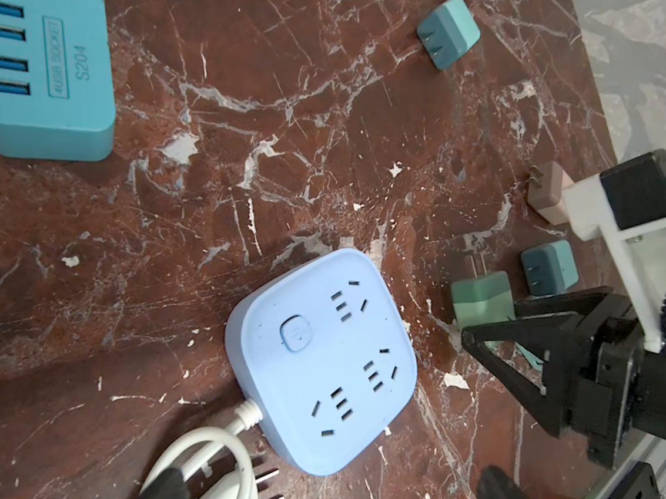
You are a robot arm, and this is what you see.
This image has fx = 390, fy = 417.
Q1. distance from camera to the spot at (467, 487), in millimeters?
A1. 288 millimeters

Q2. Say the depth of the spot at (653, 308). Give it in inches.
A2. 8.0 inches

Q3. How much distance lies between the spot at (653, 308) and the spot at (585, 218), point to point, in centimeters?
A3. 5.4 centimeters

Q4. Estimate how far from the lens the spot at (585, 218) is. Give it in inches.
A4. 8.5 inches

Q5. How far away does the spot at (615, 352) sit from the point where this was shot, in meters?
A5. 0.193 meters

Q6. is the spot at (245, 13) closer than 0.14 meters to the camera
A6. No

